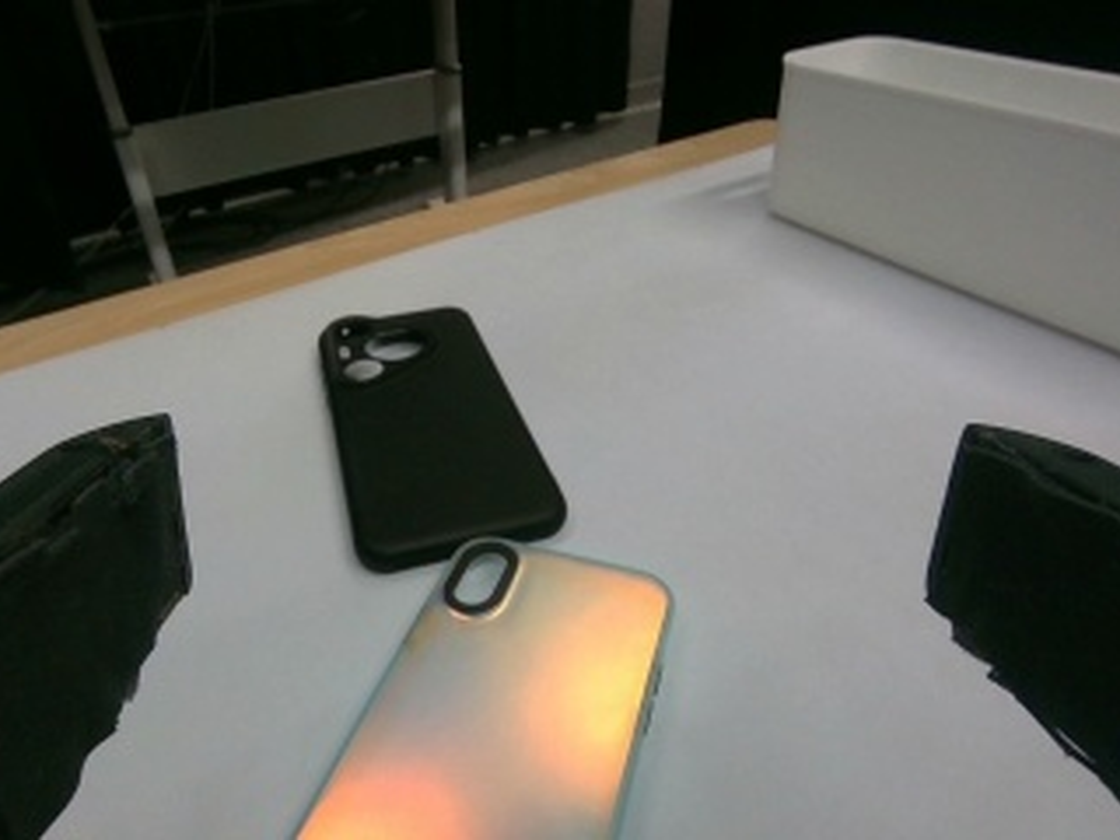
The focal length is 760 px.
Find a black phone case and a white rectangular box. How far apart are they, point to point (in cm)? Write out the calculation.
Black phone case: pixel (446, 481), depth ≈ 28.6 cm
White rectangular box: pixel (1023, 176), depth ≈ 35.5 cm
Difference across the image ≈ 30.2 cm
Depth difference = 35.5 - 28.6 = 6.9 cm
Distance = sqrt(difference across the image^2 + depth difference^2) = sqrt(30.2^2 + 6.9^2) = 31.0 cm
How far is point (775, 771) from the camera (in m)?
0.203
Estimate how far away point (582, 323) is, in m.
0.394
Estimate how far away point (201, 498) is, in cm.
29.6
